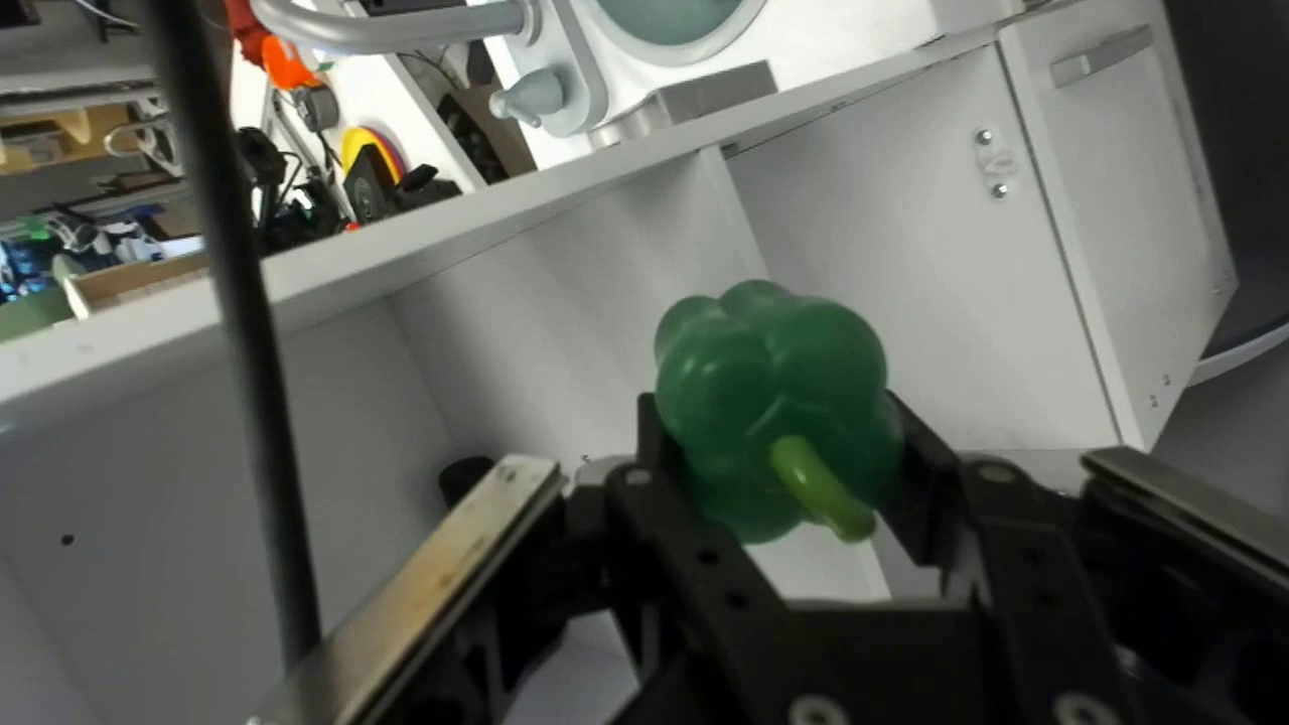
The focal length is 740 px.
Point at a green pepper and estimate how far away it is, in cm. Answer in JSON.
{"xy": [776, 409], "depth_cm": 13.5}
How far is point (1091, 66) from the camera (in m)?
0.399
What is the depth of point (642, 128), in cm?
28.8
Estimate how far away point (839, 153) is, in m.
0.478
